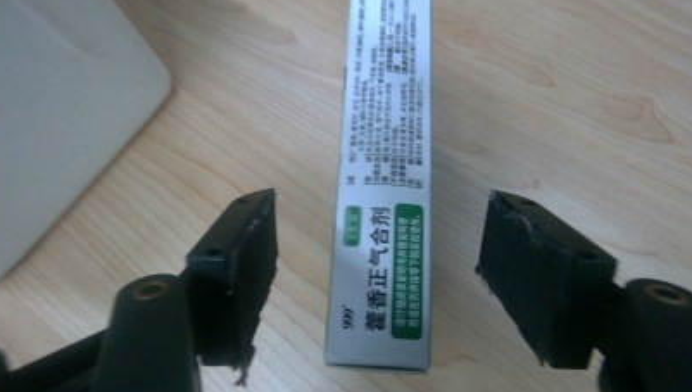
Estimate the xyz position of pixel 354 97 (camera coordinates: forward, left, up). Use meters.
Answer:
(0.115, -0.003, 0.030)

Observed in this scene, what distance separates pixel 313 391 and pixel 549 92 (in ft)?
0.68

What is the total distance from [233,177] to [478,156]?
13.7 cm

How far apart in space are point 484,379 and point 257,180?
15.3 cm

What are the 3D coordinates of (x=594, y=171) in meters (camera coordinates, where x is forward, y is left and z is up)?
(0.202, -0.134, 0.013)

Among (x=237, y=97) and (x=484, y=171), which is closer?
(x=484, y=171)

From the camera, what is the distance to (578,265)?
6.7 cm

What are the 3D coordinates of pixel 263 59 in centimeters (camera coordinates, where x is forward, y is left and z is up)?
(23.2, 5.1, 8.4)

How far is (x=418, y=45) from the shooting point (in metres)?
0.12

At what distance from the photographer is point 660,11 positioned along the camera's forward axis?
227 mm

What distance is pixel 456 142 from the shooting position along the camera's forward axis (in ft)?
0.69

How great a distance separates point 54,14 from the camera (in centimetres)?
14.5

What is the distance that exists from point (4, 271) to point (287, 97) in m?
0.18

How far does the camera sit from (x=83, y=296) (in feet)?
0.65

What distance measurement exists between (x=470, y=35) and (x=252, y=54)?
134 millimetres

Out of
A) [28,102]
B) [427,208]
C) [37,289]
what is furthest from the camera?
[37,289]

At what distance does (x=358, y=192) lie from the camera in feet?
0.35

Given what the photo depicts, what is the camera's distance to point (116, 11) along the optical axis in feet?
0.55

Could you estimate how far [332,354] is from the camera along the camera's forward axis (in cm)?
9.5

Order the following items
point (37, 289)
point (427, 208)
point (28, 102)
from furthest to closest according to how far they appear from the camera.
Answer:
point (37, 289) > point (28, 102) > point (427, 208)

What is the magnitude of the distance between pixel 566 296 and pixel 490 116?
16.3 centimetres

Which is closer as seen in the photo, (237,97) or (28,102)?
(28,102)

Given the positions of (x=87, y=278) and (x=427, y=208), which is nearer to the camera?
(x=427, y=208)
